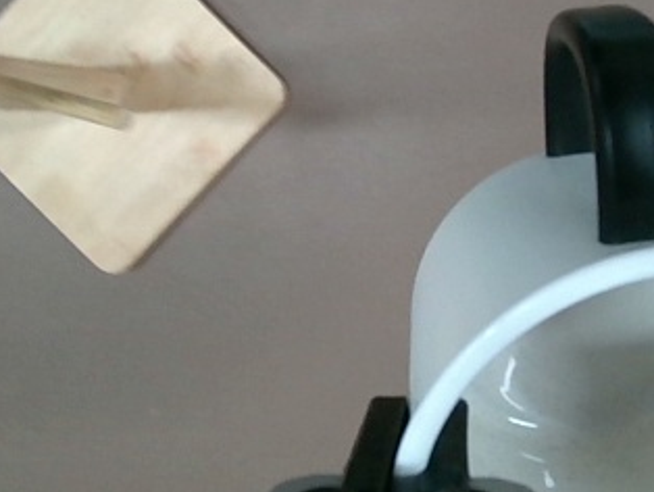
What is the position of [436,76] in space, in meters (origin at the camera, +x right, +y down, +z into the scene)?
(0.065, -0.102, 0.475)

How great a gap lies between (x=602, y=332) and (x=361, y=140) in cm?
30.3

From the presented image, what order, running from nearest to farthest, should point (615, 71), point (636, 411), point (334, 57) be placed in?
1. point (615, 71)
2. point (636, 411)
3. point (334, 57)

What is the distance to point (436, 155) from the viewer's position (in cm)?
48.2

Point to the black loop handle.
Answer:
(619,121)

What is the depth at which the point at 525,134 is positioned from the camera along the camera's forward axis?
1.537 feet

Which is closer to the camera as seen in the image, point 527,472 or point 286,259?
point 527,472

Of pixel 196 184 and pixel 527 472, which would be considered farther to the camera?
pixel 196 184

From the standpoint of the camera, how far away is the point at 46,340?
21.68 inches

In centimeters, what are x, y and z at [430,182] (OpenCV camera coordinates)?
(6.3, -3.8, 48.5)

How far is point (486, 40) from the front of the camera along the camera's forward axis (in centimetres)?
46.6

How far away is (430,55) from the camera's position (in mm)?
474

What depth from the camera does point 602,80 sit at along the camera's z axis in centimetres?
12.1

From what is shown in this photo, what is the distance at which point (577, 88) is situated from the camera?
16.6 cm

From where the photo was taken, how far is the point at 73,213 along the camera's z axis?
524mm

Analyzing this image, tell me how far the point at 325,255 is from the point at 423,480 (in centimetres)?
37.0

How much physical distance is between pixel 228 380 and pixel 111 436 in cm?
8.4

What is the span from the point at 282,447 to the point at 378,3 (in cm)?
28.0
